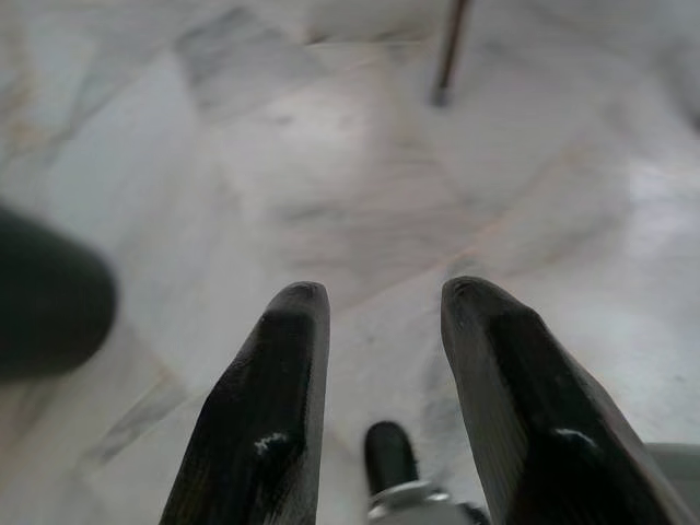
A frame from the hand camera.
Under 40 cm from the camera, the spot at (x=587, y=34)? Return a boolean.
false
